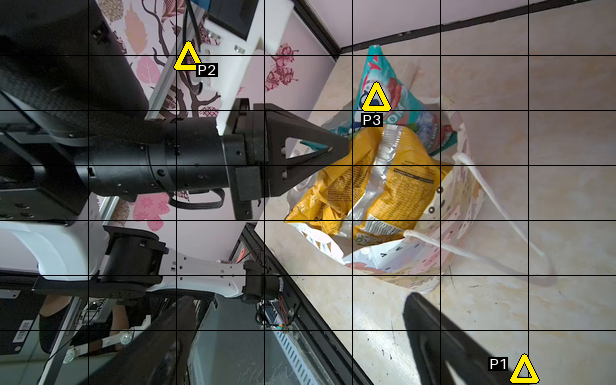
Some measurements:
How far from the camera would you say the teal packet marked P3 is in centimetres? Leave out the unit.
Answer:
18.9
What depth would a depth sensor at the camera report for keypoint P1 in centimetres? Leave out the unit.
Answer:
27.2
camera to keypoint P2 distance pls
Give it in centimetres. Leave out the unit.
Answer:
61.8
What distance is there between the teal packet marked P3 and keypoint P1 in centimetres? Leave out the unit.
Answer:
37.1
